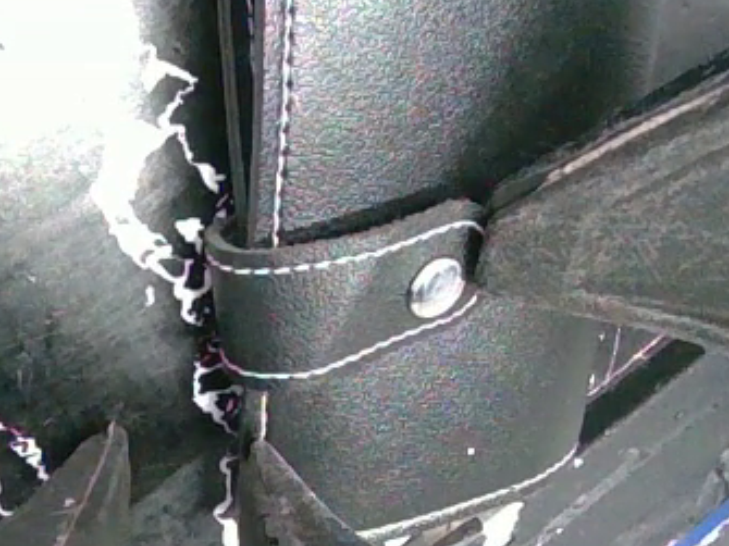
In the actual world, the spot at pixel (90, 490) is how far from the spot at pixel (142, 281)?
3.8 centimeters

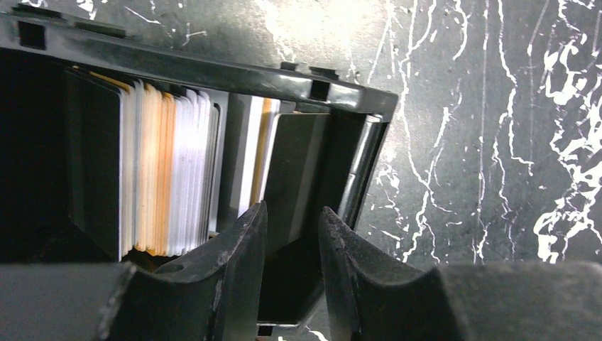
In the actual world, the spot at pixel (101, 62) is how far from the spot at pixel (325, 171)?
12.0 centimeters

